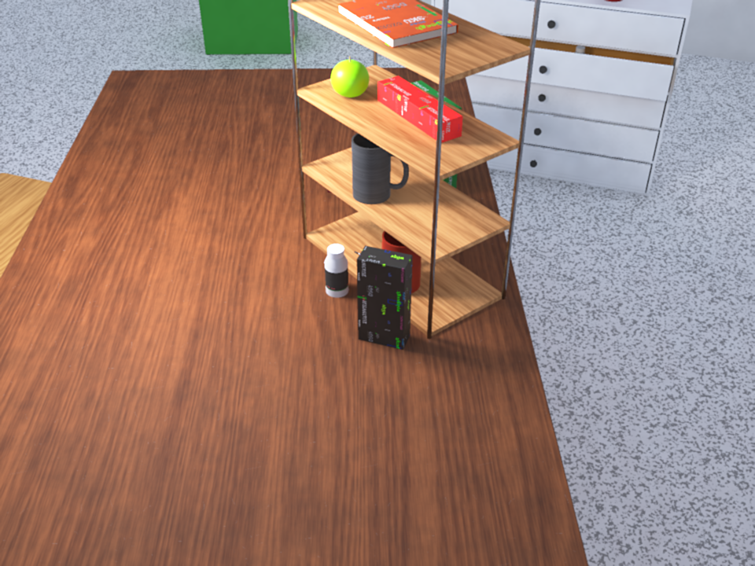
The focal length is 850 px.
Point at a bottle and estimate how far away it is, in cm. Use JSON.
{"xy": [336, 271], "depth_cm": 154.9}
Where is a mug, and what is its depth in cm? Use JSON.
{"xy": [373, 171], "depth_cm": 148.8}
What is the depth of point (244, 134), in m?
2.097
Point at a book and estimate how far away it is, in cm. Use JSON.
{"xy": [396, 20], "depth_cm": 133.9}
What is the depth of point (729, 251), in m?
2.849
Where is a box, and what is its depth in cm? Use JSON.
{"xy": [418, 108], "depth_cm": 139.9}
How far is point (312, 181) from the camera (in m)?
1.919
